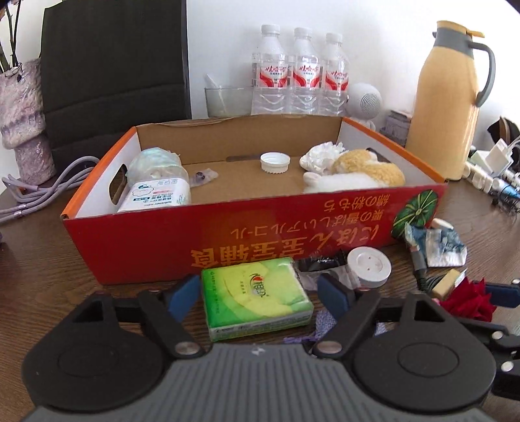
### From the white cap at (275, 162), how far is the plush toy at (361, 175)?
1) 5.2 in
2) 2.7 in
1) 5.2 in

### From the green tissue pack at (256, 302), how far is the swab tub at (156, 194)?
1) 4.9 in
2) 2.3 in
1) 4.9 in

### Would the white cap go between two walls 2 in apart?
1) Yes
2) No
1) Yes

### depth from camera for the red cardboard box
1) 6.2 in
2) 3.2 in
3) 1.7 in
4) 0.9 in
1) 6.2 in

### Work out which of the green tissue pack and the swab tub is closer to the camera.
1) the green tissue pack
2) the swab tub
1) the green tissue pack

